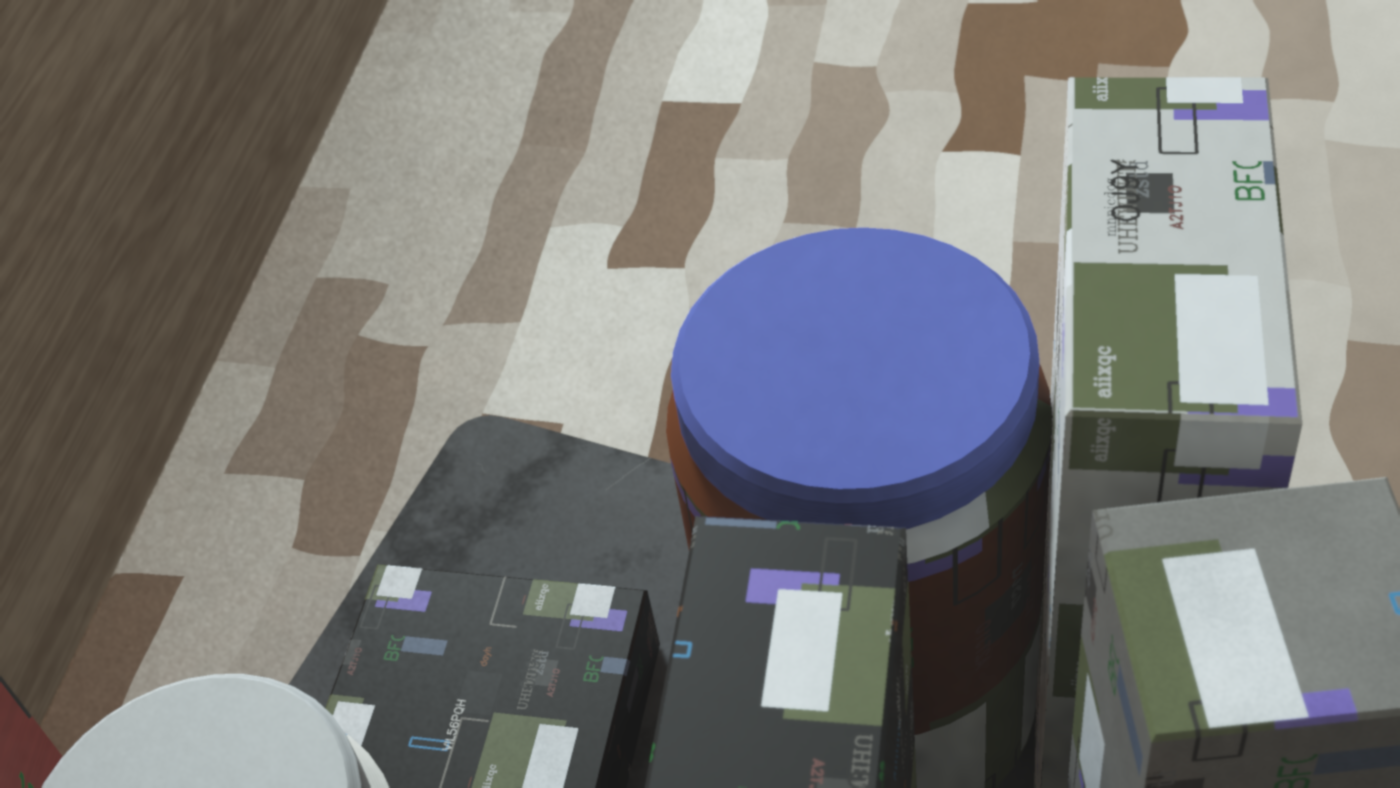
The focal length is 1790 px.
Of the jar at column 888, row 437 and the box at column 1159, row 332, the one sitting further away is the jar.
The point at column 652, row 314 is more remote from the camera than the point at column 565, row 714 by 12.7 centimetres.
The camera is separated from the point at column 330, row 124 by 66.5 centimetres.
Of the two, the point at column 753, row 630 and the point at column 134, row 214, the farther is the point at column 134, row 214.
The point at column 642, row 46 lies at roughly 67.4 centimetres from the camera.
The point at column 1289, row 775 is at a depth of 25.9 centimetres.
